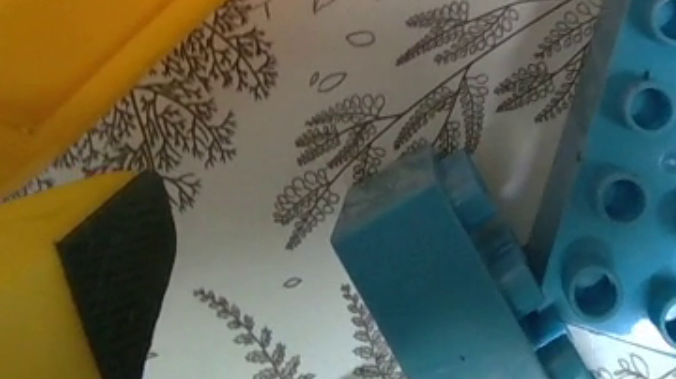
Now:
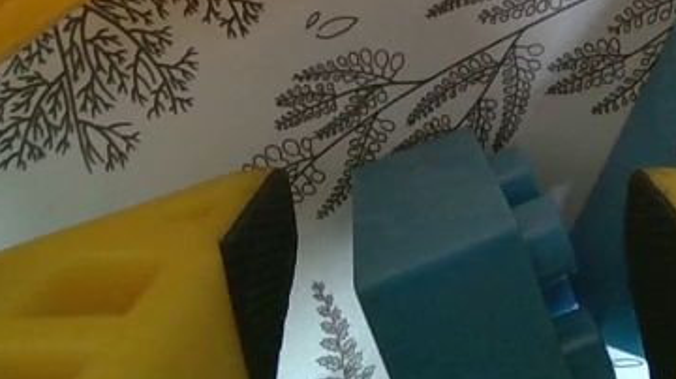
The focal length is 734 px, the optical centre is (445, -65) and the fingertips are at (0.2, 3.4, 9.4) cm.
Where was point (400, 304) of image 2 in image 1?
[360, 246]
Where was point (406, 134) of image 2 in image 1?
[395, 156]
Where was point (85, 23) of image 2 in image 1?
[156, 103]
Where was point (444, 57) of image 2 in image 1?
[413, 93]
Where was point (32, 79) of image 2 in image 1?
[123, 149]
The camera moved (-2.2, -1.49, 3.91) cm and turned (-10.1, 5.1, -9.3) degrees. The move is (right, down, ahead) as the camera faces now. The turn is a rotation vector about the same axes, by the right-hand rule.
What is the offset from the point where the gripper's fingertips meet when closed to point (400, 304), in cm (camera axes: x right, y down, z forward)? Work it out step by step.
In image 1: (360, 246)
Lens distortion: small
With the camera's turn undone = (360, 246) rotated by (10.1, -5.1, 9.3) degrees = (262, 85)
Parallax in y = 85 - 304 = -219 px
Pixels from centre = 85 - (-65) = 150 px
Depth = (focal length * move down - pixels from centre * move ahead) / parallax = (734 * (-1.49) - 150 * 3.91) / (-219) = (-1093.66 - 586.5) / (-219) = -1680.16 / (-219) = 7.7 cm
Right of the camera = (x - centre x) * depth / focal length = (400 - 445) * 7.7 / 734 = -0.5 cm
Down from the camera = (y - centre y) * depth / focal length = (304 - (-65)) * 7.7 / 734 = 3.9 cm
Offset = (right, down, depth) - fingertips = (-0.5, 3.9, 7.7) - (0.2, 3.4, 9.4) = (-0.7, 0.5, -1.7) cm
Is that point where the fingertips would close? yes
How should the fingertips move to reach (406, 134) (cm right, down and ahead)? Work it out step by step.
In image 1: (395, 156)
Lens distortion: small
With the camera's turn undone = (395, 156) rotated by (10.1, -5.1, 9.3) degrees = (308, 7)
Parallax in y = 7 - 134 = -127 px
Pixels from centre = 7 - (-65) = 72 px
Depth = (focal length * move down - pixels from centre * move ahead) / parallax = (734 * (-1.49) - 72 * 3.91) / (-127) = (-1093.66 - 281.52) / (-127) = -1375.18 / (-127) = 10.8 cm
Right of the camera = (x - centre x) * depth / focal length = (406 - 445) * 10.8 / 734 = -0.6 cm
Down from the camera = (y - centre y) * depth / focal length = (134 - (-65)) * 10.8 / 734 = 2.9 cm
Offset = (right, down, depth) - fingertips = (-0.6, 2.9, 10.8) - (0.2, 3.4, 9.4) = (-0.8, -0.5, 1.4) cm
Is that point where the fingertips would close? no
